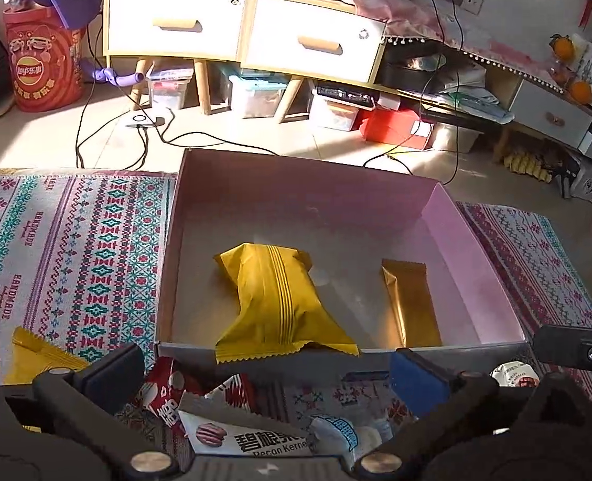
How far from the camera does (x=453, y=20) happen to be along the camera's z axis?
3.345 feet

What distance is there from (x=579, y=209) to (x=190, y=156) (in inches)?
68.72

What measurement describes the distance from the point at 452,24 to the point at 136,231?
115.7 cm

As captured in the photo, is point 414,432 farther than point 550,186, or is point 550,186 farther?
point 550,186

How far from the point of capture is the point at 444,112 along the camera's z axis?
3.848 feet

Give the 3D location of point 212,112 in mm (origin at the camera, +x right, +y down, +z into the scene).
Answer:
(-253, -395, 1141)

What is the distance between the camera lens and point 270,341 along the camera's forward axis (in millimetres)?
195

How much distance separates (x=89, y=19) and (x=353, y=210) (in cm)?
105.7

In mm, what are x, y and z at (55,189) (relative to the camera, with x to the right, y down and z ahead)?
(-218, -49, 306)

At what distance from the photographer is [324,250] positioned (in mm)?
328

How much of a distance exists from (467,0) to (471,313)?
4.464ft

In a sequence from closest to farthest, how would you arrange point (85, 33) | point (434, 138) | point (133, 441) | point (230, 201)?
point (133, 441) → point (230, 201) → point (85, 33) → point (434, 138)

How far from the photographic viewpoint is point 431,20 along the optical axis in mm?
992

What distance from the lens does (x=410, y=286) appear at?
0.302 m

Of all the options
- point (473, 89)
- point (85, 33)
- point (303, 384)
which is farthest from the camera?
point (473, 89)

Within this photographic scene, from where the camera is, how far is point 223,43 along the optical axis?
0.952m

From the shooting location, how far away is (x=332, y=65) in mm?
1038

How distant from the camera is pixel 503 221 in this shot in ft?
1.476

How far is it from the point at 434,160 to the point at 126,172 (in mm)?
1122

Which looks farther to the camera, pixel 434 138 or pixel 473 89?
pixel 434 138

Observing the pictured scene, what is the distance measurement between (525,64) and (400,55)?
19.93 inches

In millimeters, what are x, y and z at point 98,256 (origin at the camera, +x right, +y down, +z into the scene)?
(-150, 11, 270)

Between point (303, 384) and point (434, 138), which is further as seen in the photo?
point (434, 138)
